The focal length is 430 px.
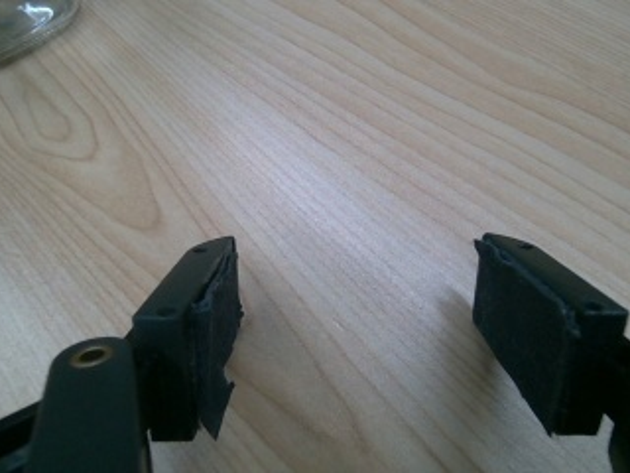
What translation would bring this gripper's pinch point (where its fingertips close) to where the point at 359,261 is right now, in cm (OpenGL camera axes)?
(0.1, 0.0, -0.6)

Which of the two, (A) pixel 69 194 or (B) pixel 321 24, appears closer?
(A) pixel 69 194

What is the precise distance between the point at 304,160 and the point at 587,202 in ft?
0.285

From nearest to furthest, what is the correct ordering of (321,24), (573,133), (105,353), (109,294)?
(105,353)
(109,294)
(573,133)
(321,24)

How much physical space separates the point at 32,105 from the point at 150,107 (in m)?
0.041

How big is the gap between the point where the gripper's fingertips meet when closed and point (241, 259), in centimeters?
3.2

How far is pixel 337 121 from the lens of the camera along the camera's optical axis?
144 mm

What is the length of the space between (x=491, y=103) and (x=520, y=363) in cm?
10.3

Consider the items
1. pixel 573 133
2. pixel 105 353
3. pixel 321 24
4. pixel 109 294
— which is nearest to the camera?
pixel 105 353

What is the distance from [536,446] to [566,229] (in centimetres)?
6.1

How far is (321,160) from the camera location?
0.445ft

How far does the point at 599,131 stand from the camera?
14.0 centimetres

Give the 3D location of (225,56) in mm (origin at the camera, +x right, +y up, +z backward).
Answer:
(-34, 68, -162)

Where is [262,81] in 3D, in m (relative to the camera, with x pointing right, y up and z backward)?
(-0.019, 0.056, -0.155)

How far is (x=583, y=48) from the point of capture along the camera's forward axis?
16.2cm

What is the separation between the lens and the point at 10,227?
0.407 ft

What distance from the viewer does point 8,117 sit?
0.146 m

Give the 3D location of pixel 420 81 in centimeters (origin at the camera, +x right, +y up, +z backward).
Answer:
(3.8, 5.6, -15.4)

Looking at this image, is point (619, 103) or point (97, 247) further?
point (619, 103)

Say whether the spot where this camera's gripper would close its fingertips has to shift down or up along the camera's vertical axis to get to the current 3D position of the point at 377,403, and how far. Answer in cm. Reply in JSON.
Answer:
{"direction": "down", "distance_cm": 3.2}

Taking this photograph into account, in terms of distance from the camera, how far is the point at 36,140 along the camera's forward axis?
141mm

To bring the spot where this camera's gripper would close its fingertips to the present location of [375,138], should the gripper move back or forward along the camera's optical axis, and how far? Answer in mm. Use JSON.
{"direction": "forward", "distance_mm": 28}

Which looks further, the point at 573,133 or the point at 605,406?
the point at 573,133

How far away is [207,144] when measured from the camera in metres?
0.139

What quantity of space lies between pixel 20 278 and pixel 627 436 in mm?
137

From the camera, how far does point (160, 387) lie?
0.065 m

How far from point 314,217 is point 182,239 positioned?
0.124 feet
